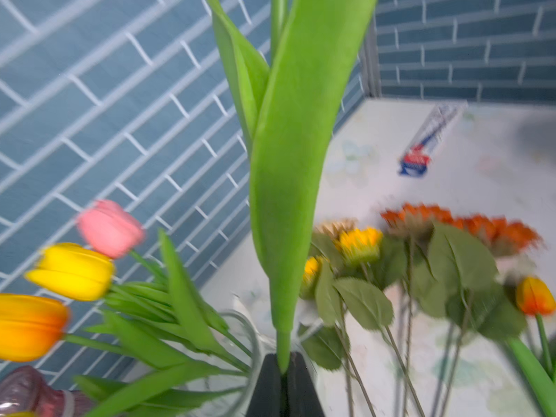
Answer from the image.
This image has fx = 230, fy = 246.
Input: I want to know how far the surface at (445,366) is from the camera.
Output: Somewhere near 27.0 cm.
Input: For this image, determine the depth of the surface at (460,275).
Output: Roughly 29.3 cm.
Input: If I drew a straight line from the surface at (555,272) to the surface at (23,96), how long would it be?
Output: About 68.7 cm, straight-line.
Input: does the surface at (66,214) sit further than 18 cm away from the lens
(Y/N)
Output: Y
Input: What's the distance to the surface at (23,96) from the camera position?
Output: 29.3 cm.
